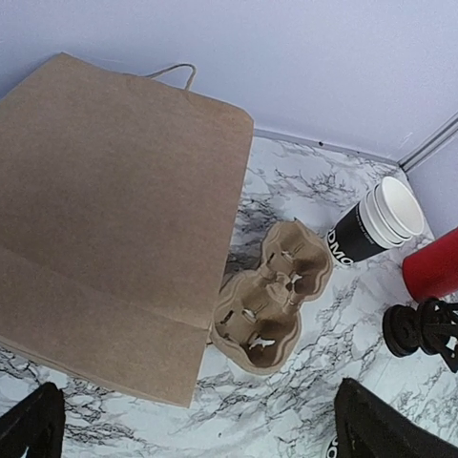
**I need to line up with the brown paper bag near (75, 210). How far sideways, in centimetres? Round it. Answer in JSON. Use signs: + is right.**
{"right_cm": -9}

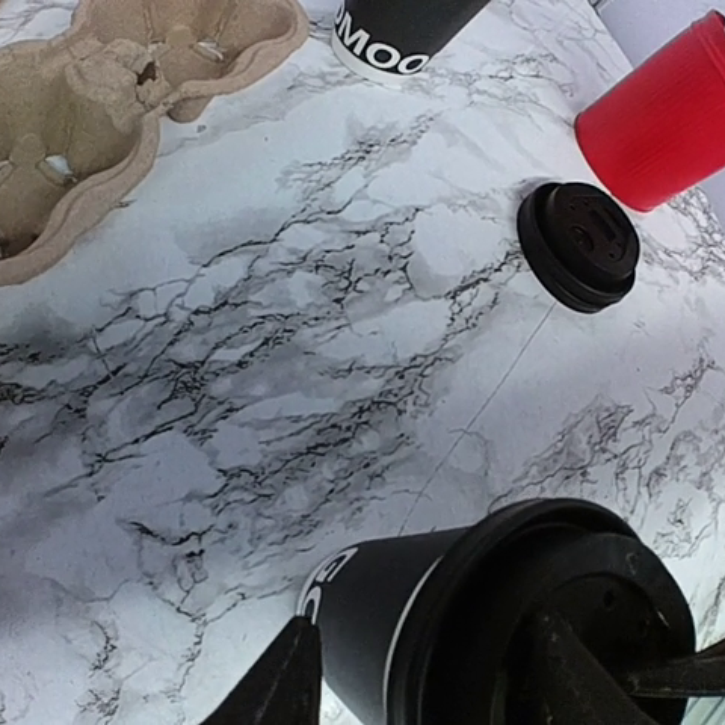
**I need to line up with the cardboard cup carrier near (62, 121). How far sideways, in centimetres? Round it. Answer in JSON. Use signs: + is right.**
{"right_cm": -15}

